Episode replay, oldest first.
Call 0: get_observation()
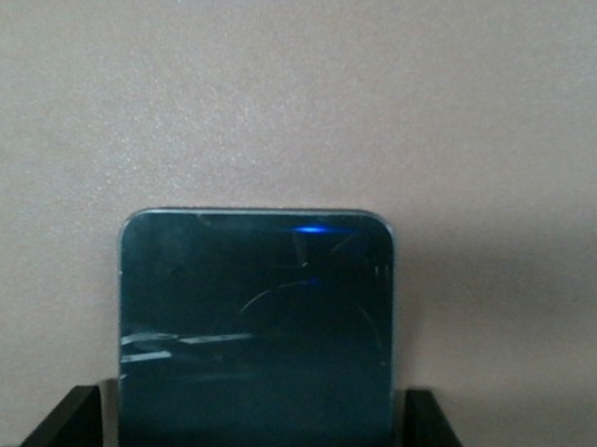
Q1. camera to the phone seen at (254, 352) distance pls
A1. About 13.4 cm.

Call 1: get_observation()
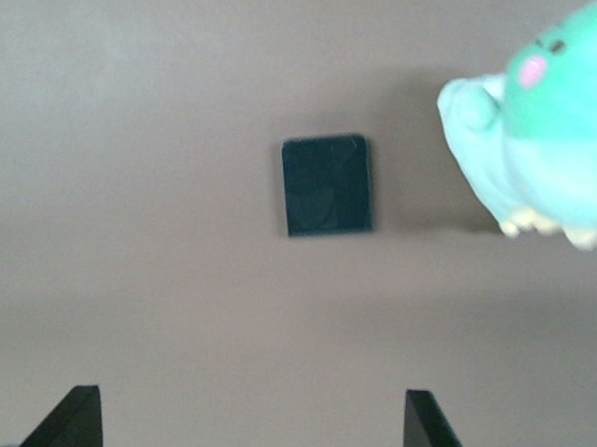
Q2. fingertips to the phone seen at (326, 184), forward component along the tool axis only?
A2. About 27.2 cm.

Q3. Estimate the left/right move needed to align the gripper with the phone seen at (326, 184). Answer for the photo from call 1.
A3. 4.2 cm to the right.

